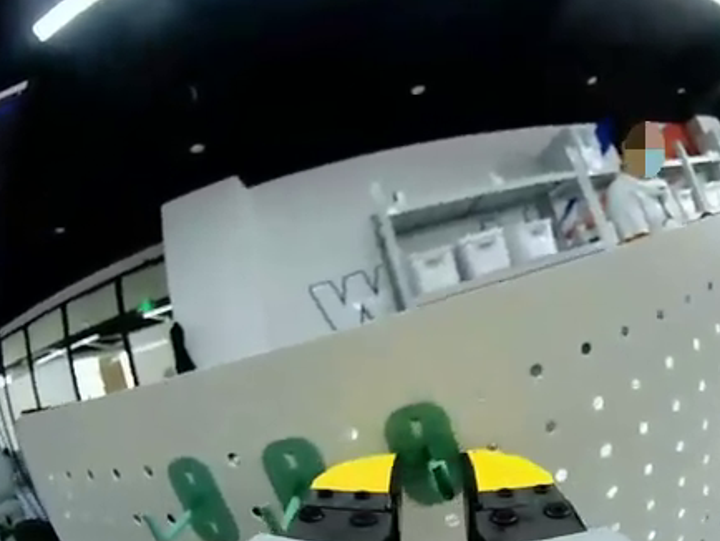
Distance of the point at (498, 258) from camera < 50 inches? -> No.
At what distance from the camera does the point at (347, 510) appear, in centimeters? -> 6.8
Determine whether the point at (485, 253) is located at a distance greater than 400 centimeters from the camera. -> No.
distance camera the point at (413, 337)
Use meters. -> 0.129
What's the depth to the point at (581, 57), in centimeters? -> 197.2
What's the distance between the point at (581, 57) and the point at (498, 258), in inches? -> 71.7
